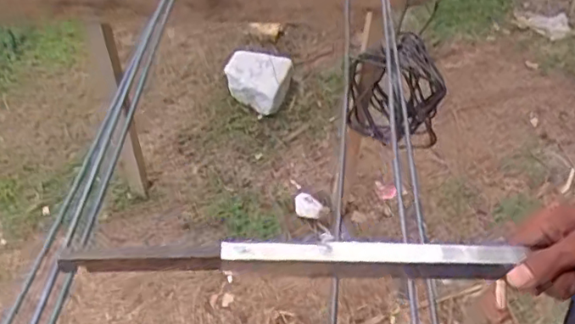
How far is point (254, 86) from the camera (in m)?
1.875
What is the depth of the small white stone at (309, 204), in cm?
165.5
